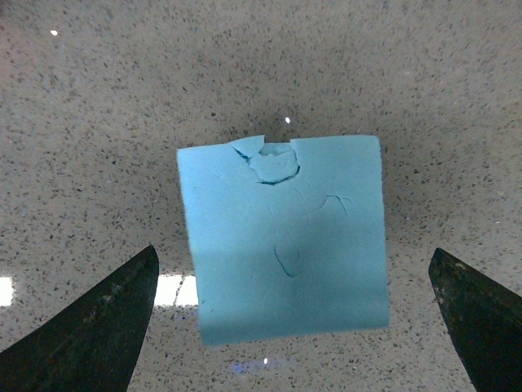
the move, not forward, that aims the claw at the block at x=286, y=238? Answer in a sentence.
Lining up the fingers on the block at x=286, y=238 means moving them 0.3 cm left and 1.1 cm up.

